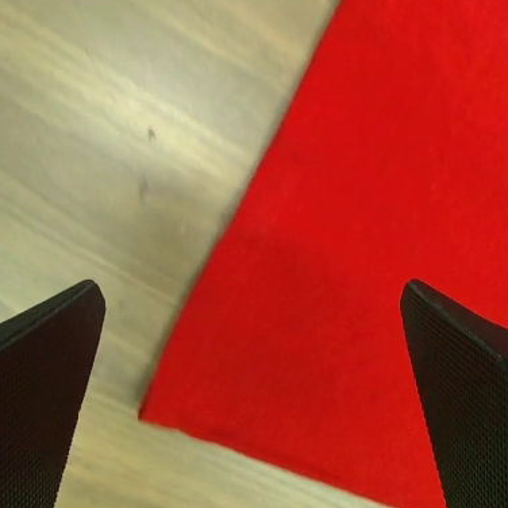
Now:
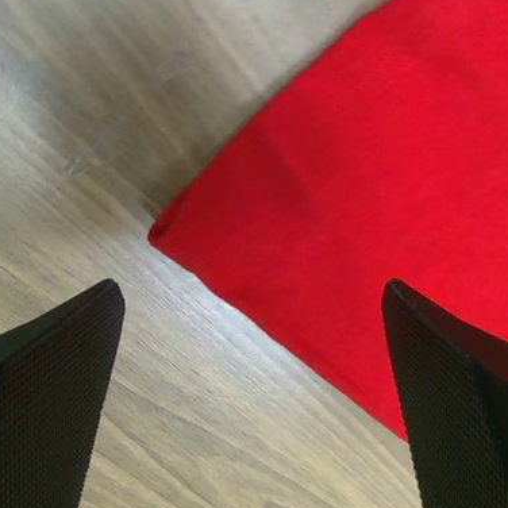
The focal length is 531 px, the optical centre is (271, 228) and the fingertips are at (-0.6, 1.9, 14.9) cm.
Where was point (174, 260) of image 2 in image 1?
[159, 424]
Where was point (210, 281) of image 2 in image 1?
[189, 430]
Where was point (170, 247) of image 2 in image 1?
[154, 416]
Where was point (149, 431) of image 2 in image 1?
out of view
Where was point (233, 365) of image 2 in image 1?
[236, 488]
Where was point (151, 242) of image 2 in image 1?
[141, 418]
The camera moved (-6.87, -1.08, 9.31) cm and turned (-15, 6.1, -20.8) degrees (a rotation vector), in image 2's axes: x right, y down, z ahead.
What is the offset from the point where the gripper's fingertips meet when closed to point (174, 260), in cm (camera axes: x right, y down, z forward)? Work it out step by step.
Same point in image 1: (159, 424)
Lens distortion: small
With the camera's turn undone = (159, 424) rotated by (15, -6.1, 20.8) degrees = (69, 223)
Disparity in x = 69 − 174 = -105 px
Pixels from centre = 69 − 271 = -202 px
Depth = (focal length × move right − pixels from centre × move ahead) ÷ disparity = (531 × (-6.87) − (-202) × 9.31) ÷ (-105) = (-3647.97 − (-1880.62)) ÷ (-105) = -1767.35 ÷ (-105) = 16.8 cm
Right of the camera = (x − centre x) × depth ÷ focal length = (174 − 271) × 16.8 ÷ 531 = -3.1 cm
Down from the camera = (y − centre y) × depth ÷ focal length = (260 − 228) × 16.8 ÷ 531 = 1.0 cm
Offset = (right, down, depth) − fingertips = (-3.1, 1.0, 16.8) − (-0.6, 1.9, 14.9) = (-2.5, -0.9, 1.9) cm
Would closing now pinch that exact spot? no
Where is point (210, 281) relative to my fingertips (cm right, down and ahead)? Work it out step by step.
Same point in image 1: (189, 430)
Lens distortion: small
With the camera's turn undone = (189, 430) rotated by (15, -6.1, 20.8) degrees = (96, 238)
Disparity in x = 96 − 210 = -114 px
Pixels from centre = 96 − 271 = -175 px
Depth = (focal length × move right − pixels from centre × move ahead) ÷ disparity = (531 × (-6.87) − (-175) × 9.31) ÷ (-114) = (-3647.97 − (-1629.25)) ÷ (-114) = -2018.72 ÷ (-114) = 17.7 cm
Right of the camera = (x − centre x) × depth ÷ focal length = (210 − 271) × 17.7 ÷ 531 = -2.0 cm
Down from the camera = (y − centre y) × depth ÷ focal length = (281 − 228) × 17.7 ÷ 531 = 1.8 cm
Offset = (right, down, depth) − fingertips = (-2.0, 1.8, 17.7) − (-0.6, 1.9, 14.9) = (-1.4, -0.1, 2.8) cm
Would closing now pinch that exact spot? no
